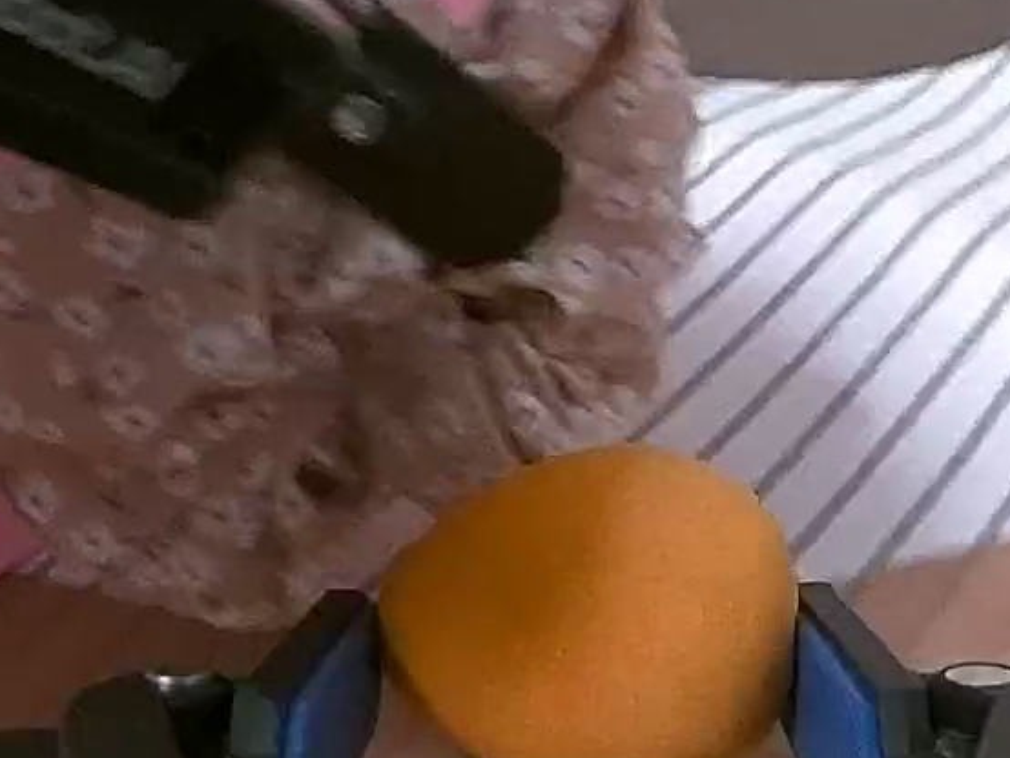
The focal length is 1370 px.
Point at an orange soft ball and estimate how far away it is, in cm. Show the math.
Location: (600, 618)
Edge pixels: (445, 728), (774, 522)
Apparent size = √((774 − 445)² + (728 − 522)²) = 388 px
Actual size ≈ 4.0 cm
Depth = focal length × actual size / apparent size = 1370 × 4.0 / 388 = 14.1 cm
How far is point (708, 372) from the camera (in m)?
0.26
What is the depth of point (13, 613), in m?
0.22
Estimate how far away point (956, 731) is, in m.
0.10
